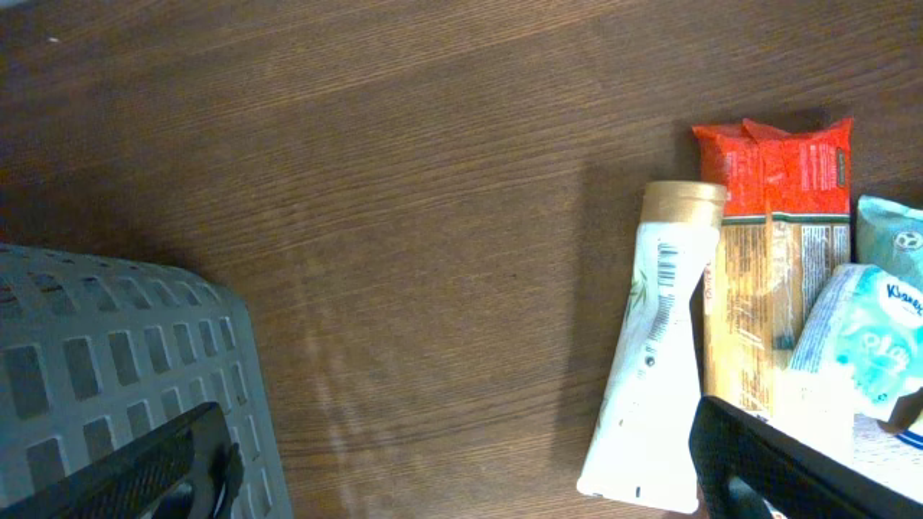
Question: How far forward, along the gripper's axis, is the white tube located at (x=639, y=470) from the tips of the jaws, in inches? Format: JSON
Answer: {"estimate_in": 5.7}

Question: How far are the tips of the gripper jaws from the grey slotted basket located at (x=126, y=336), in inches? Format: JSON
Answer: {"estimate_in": 8.0}

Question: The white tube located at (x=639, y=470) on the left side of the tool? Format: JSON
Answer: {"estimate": false}

